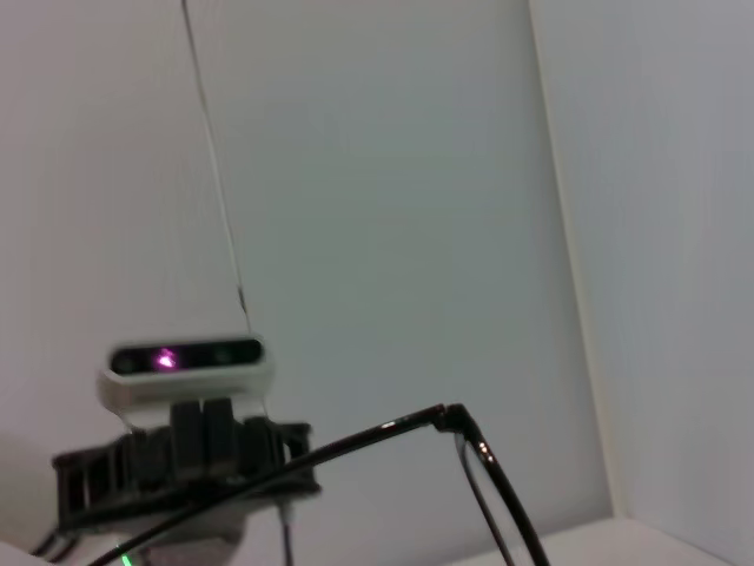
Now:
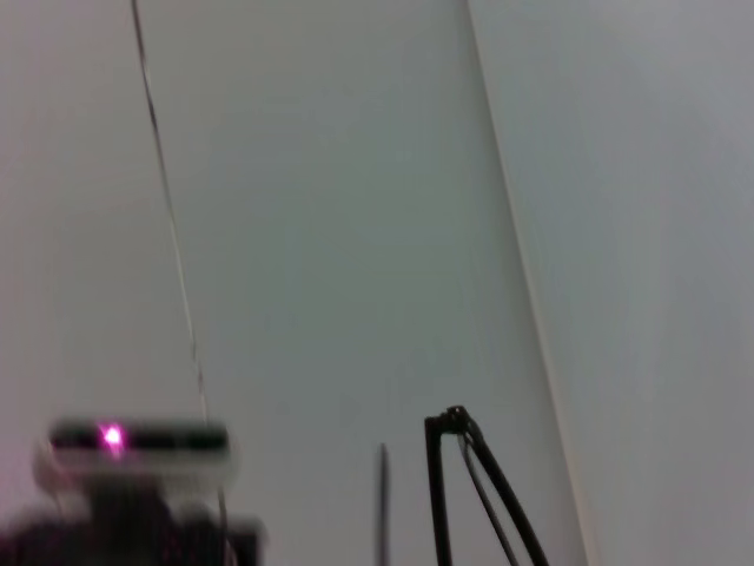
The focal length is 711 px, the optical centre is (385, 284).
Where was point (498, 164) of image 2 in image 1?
[536, 80]
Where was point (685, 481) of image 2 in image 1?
[700, 401]
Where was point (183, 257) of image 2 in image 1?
[220, 170]
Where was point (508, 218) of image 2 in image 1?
[543, 137]
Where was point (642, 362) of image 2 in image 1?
[669, 287]
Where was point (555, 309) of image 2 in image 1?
[585, 230]
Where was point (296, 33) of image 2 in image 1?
out of view
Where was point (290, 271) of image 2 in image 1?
[324, 187]
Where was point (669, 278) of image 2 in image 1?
[704, 207]
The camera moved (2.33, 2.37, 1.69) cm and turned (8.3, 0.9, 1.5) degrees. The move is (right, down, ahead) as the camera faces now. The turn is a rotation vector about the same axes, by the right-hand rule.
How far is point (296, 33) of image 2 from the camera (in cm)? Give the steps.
In image 1: out of view, so can't triangulate
Depth by eye ≈ 82.4 cm
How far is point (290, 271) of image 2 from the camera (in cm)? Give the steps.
In image 1: (324, 187)
Lens distortion: small
Without the rotation = (324, 187) rotated by (-8.3, -0.9, -1.5) degrees = (312, 292)
Shift in x = 312 - 290 = 22 px
Pixels from centre = 312 - 385 = -73 px
Depth = (focal length · move right - pixels from centre · move ahead) / shift = (711 · 2.33 - (-73) · 1.69) / 22 = (1656.63 - (-123.37)) / 22 = 1780 / 22 = 80.9 cm
